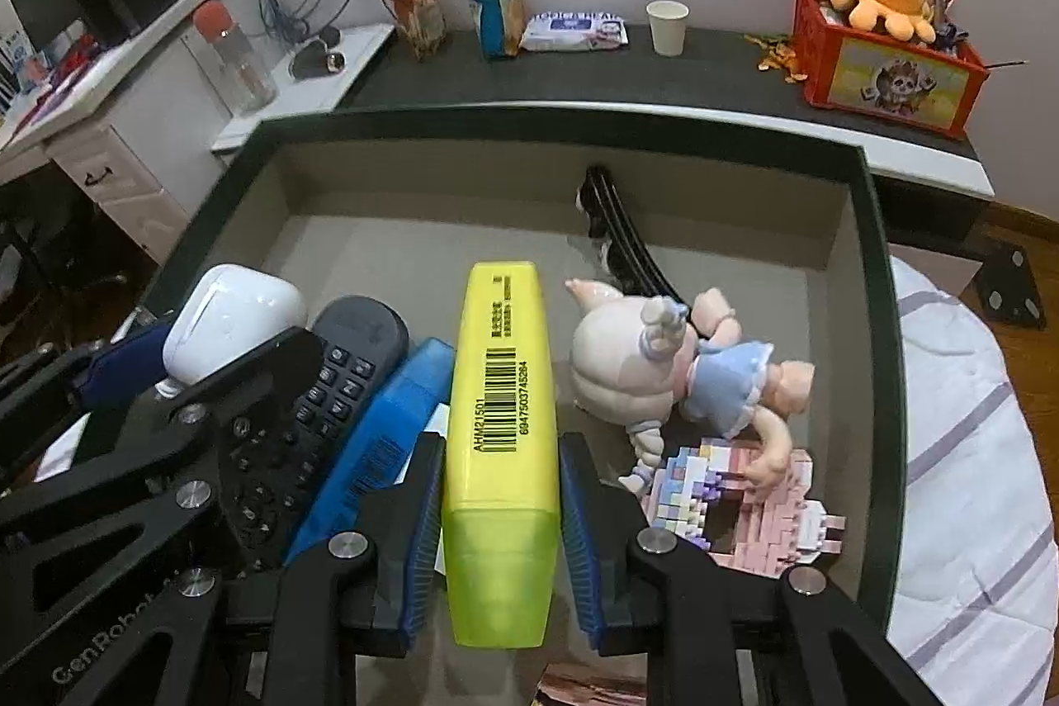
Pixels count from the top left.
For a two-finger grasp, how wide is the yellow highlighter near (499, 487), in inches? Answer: 0.9in.
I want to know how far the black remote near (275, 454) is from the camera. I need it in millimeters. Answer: 175mm.
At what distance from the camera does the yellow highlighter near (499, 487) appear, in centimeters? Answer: 10.3cm.
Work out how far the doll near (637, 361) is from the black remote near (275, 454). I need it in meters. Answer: 0.134m.
